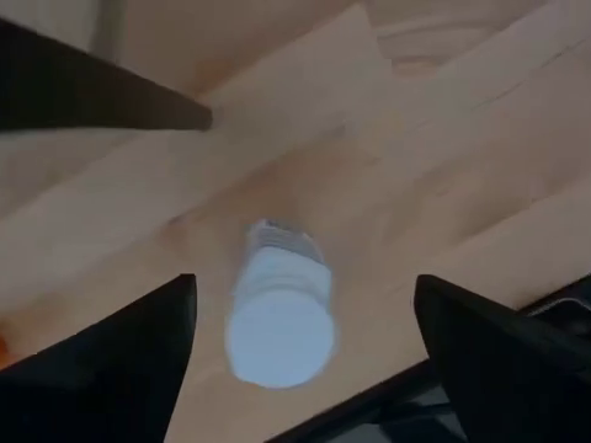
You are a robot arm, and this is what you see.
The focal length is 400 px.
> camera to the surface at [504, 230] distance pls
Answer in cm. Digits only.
23
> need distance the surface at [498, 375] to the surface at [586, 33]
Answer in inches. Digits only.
8
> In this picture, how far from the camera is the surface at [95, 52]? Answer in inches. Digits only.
8
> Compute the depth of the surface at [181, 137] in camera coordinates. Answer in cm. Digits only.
21
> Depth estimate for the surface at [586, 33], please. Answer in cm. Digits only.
21
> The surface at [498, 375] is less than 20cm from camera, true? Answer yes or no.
yes
